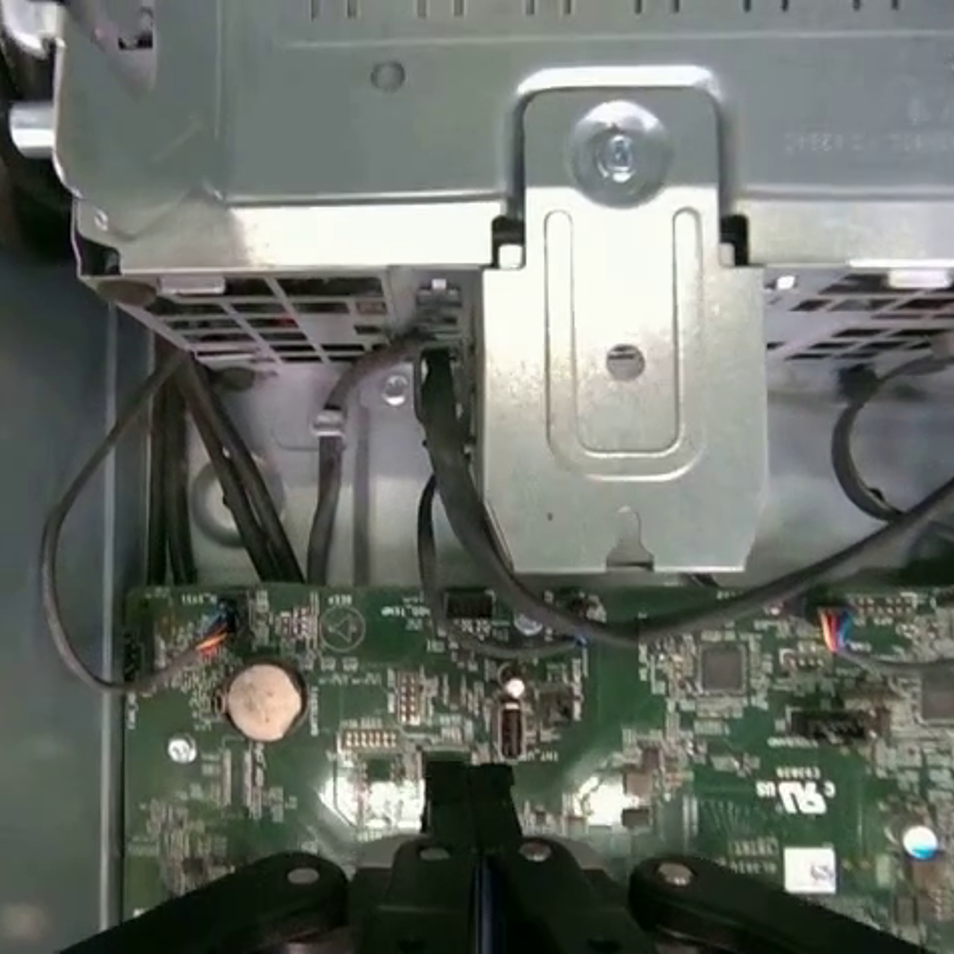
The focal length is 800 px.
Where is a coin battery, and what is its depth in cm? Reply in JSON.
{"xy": [264, 697], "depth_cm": 21.1}
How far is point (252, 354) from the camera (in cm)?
21.3
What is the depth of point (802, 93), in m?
0.14
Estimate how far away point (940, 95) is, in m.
0.14
